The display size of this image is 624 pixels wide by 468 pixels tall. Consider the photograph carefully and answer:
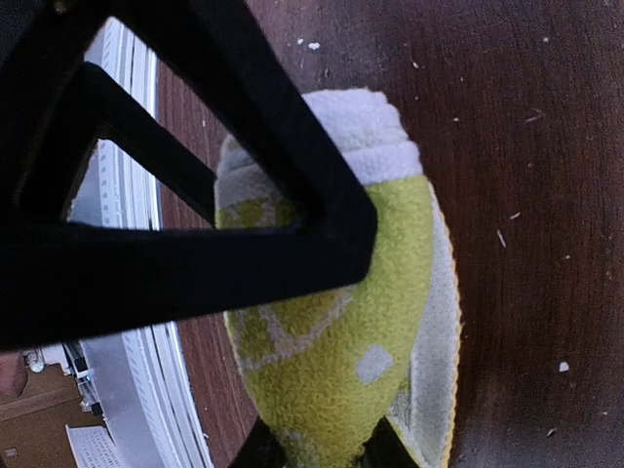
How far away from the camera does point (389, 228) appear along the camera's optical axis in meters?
0.06

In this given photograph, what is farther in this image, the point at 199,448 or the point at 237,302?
the point at 199,448

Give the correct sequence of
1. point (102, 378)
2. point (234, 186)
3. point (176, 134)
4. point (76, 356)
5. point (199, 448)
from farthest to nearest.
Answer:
1. point (76, 356)
2. point (102, 378)
3. point (199, 448)
4. point (176, 134)
5. point (234, 186)

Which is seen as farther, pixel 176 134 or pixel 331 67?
pixel 176 134

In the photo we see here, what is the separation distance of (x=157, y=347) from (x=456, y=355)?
220mm

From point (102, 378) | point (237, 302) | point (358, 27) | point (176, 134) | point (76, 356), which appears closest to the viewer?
point (237, 302)

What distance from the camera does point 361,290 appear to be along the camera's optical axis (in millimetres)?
60

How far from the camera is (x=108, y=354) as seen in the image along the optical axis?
340 millimetres

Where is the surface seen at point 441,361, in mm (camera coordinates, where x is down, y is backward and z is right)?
(34, -79, 33)

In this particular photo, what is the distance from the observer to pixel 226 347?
0.16m

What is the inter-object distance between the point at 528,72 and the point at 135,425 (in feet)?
1.64

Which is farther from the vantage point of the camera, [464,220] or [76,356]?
[76,356]

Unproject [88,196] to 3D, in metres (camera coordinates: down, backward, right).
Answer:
(-0.038, -0.295, -0.245)

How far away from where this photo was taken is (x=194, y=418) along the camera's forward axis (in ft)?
0.67

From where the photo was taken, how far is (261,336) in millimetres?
62

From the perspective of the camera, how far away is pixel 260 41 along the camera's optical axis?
4.0 cm

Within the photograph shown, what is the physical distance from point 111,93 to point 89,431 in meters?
0.92

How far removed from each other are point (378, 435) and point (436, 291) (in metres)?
0.04

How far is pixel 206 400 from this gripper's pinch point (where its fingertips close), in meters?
0.13

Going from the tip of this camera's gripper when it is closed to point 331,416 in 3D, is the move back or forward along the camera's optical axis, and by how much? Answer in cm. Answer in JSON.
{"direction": "back", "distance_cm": 3.3}

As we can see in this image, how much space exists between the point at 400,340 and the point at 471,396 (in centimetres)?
4.3

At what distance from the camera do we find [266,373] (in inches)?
2.43

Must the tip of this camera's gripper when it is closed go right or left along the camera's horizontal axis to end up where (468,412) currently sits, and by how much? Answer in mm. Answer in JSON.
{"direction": "right", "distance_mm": 44}

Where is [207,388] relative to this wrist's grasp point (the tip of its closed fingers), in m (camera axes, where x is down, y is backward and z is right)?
(0.042, -0.088, -0.069)

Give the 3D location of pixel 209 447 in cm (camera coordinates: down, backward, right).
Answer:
(16.0, -20.1, -8.0)

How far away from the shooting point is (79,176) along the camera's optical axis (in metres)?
0.07

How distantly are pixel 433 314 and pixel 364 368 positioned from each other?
2.8 centimetres
